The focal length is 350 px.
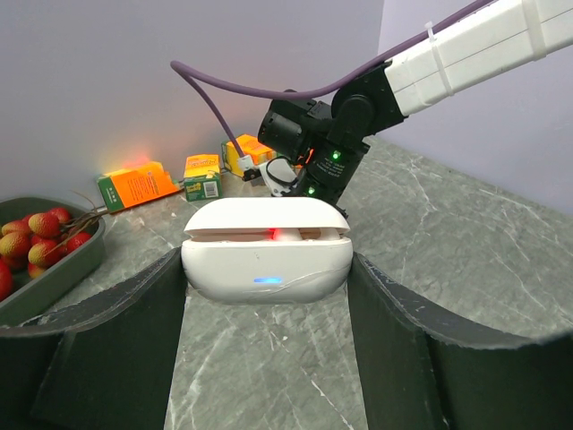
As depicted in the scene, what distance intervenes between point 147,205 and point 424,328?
714 mm

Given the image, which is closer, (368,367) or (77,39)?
(368,367)

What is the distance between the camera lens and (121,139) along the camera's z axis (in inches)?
27.64

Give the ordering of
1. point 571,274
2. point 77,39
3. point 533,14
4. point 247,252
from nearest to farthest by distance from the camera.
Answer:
point 247,252 < point 533,14 < point 571,274 < point 77,39

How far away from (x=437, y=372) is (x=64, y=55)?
2.372 feet

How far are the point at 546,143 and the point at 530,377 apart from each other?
818 mm

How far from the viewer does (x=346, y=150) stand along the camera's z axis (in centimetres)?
36.8

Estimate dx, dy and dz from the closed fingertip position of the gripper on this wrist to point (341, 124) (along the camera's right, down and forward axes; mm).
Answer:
(62, -110, 198)

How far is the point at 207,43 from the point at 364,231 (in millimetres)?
486

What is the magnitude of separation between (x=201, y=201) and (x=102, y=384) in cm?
66.2

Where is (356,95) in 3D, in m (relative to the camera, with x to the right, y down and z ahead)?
(0.068, -0.117, 0.335)

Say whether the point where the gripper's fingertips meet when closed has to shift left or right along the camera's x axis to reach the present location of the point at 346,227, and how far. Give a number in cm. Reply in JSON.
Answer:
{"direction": "right", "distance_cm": 3.0}

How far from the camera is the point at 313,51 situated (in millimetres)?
840

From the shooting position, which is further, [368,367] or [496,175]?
[496,175]

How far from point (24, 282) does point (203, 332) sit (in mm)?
300

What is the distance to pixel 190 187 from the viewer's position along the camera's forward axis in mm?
706

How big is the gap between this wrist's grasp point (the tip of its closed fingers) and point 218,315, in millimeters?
362

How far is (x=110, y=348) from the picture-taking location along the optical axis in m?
0.079

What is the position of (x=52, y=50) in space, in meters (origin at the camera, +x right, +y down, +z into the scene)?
(-0.384, -0.275, 0.572)

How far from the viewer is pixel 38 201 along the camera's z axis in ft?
2.039

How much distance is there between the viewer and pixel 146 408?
99mm

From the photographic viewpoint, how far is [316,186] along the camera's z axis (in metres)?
0.413

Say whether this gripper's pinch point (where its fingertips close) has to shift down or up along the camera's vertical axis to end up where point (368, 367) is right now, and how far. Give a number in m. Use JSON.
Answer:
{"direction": "down", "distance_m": 0.029}

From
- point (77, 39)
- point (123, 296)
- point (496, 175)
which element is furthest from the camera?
point (496, 175)

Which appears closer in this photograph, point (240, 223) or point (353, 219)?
point (240, 223)

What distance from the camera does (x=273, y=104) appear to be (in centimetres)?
39.4

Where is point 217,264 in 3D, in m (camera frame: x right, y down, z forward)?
(-0.025, 0.018, 0.130)
